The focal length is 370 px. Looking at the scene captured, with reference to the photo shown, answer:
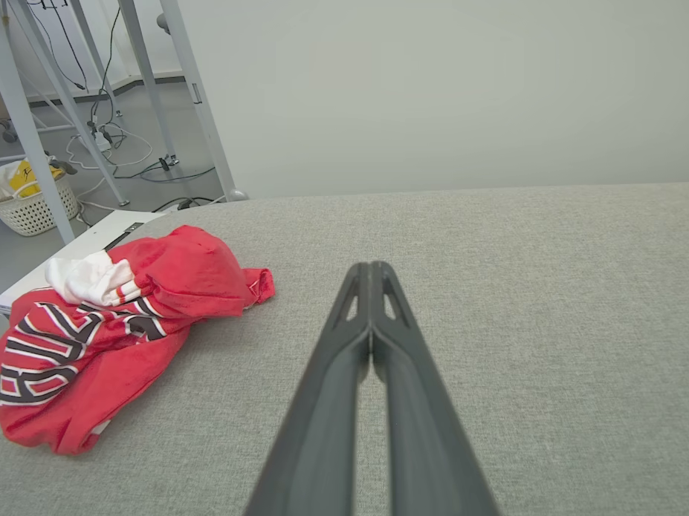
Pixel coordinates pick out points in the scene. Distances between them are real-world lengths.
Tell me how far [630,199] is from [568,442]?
325 millimetres

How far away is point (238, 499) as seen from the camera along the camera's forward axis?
0.20 m

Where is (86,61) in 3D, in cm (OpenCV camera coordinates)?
(-155.0, -118.1, 213.0)

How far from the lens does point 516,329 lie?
0.26 meters

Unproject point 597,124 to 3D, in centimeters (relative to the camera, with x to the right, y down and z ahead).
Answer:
(42.1, -22.3, 57.3)

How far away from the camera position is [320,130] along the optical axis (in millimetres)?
646

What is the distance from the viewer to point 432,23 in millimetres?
516

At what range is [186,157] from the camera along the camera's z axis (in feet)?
5.28

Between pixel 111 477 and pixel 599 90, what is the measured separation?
0.75 meters

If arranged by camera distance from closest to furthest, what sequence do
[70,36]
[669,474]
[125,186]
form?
1. [669,474]
2. [125,186]
3. [70,36]

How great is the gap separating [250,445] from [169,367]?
3.73 inches

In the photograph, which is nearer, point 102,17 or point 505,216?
point 505,216

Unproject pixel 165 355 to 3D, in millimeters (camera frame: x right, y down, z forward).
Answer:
(-123, 67, 252)

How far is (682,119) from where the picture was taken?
1.799 feet

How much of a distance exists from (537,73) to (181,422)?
64.0 centimetres

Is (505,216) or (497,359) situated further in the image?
(505,216)

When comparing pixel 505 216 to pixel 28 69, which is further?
pixel 28 69

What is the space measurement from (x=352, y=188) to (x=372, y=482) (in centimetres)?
57.5

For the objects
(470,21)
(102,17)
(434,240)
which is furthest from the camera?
(102,17)

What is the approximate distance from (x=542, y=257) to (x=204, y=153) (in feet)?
5.27

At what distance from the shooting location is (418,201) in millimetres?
433

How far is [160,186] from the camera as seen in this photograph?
1.41 m

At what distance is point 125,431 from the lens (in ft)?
0.79
